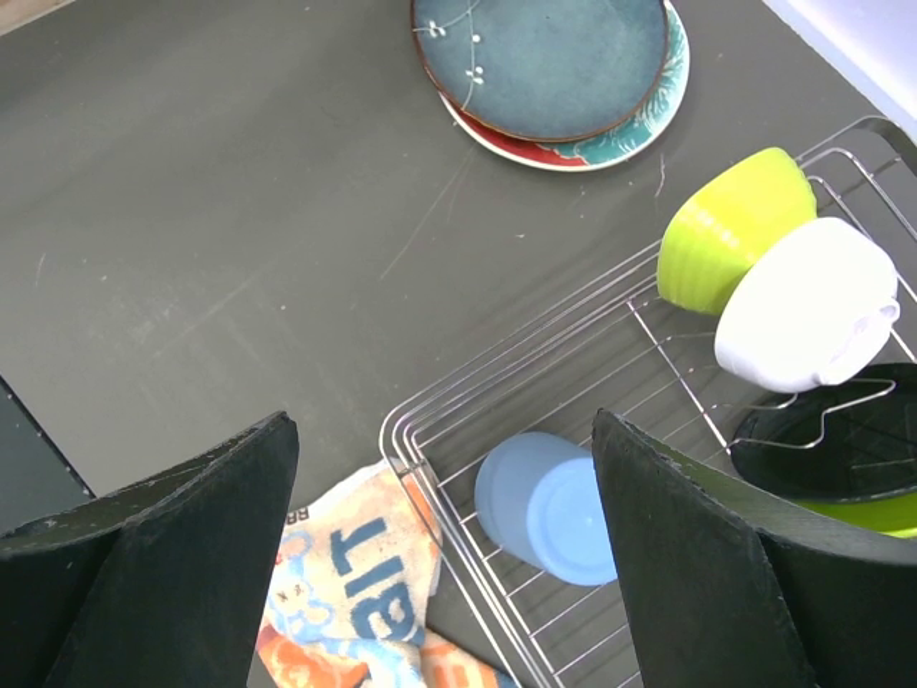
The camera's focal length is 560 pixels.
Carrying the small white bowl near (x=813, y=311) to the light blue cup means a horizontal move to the left in the frame.
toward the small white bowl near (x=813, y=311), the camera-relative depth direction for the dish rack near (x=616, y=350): closer
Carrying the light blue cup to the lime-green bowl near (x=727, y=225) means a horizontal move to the right in the frame.
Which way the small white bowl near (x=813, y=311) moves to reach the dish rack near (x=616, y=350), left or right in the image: left.
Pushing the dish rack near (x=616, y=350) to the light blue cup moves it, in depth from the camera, closer
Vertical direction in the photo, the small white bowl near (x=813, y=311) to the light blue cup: down.
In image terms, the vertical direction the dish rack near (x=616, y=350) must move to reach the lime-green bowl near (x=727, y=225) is up.
